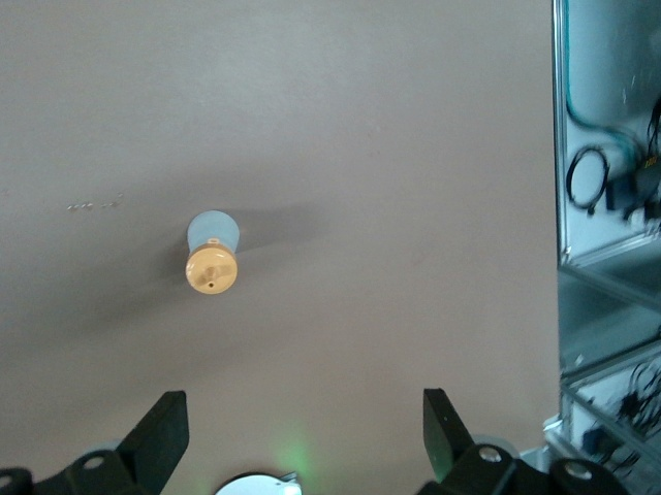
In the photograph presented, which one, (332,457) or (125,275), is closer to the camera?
(125,275)

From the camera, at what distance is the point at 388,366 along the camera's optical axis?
0.725 metres

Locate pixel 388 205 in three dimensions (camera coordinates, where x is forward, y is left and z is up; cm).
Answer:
(63.4, -8.9, 6.9)

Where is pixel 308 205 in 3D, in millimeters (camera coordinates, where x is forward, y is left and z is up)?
(600, 37, 65)

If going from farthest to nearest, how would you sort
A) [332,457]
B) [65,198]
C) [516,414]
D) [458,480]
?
[516,414] → [332,457] → [65,198] → [458,480]

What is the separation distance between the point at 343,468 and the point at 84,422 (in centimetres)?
46.0

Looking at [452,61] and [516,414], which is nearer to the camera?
[452,61]

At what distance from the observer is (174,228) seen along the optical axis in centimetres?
55.9

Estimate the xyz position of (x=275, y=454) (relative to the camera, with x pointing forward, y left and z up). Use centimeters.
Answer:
(71.4, 10.4, -36.9)

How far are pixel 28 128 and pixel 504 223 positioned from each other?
0.715 metres

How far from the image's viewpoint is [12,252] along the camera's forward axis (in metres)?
0.514

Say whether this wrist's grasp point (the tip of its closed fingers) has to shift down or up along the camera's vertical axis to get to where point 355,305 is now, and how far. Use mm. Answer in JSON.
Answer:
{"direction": "down", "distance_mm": 35}

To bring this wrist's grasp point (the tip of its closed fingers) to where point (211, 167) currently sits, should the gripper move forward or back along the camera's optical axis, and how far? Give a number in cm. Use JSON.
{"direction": "forward", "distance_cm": 38.5}

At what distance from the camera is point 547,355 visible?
0.824m

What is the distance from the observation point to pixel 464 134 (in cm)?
63.2

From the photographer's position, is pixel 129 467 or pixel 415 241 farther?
pixel 415 241

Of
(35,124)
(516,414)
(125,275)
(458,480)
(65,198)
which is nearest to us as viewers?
(458,480)

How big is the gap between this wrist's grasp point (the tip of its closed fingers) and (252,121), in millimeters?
458

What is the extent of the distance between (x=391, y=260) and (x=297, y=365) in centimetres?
23.8

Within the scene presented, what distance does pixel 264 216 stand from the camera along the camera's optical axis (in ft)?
1.928

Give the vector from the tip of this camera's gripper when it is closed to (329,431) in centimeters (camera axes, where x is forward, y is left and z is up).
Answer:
(56.8, -0.5, -27.6)

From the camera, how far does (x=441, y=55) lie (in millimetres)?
586

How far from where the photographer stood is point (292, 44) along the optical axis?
0.530 m

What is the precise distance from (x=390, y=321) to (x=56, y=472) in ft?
1.905

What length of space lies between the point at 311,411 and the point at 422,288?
0.970 ft

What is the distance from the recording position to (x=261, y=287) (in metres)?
0.617

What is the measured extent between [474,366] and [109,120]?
2.422 feet
